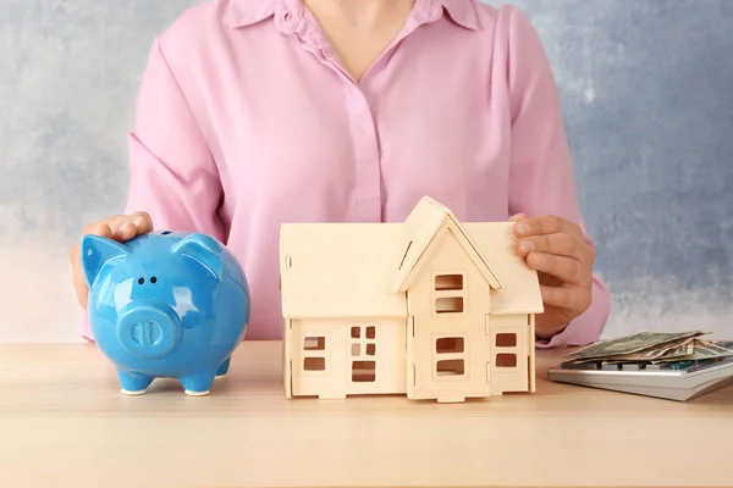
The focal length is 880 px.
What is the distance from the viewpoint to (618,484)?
548mm

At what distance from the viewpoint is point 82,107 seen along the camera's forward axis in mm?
2135

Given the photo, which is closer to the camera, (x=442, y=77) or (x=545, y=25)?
(x=442, y=77)

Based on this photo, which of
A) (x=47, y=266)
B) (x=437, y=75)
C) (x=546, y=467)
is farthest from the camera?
(x=47, y=266)

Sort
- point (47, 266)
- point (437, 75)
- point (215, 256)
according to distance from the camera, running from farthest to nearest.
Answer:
point (47, 266), point (437, 75), point (215, 256)

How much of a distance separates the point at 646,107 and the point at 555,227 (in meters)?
1.36

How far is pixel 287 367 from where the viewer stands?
77 cm

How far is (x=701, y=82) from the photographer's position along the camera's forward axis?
2135mm

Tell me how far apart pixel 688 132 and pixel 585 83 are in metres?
0.27

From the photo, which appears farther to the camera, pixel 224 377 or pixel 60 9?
pixel 60 9

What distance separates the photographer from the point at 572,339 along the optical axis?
116 cm

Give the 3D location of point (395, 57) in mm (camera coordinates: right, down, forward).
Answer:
(43, -278, 1322)

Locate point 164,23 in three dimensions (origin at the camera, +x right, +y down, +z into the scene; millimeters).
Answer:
(-491, -536, 2148)

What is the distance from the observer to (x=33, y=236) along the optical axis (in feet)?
6.98

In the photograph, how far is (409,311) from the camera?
2.49ft

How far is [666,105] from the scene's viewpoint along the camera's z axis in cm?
214

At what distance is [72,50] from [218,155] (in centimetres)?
100

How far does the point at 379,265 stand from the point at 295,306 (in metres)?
0.08

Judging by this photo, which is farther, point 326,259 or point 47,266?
point 47,266

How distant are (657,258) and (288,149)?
1.21m

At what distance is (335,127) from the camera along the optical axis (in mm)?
1281

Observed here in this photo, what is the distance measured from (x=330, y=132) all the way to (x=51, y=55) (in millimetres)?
1148

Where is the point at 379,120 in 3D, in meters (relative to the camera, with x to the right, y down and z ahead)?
(0.02, -0.18, 1.30)
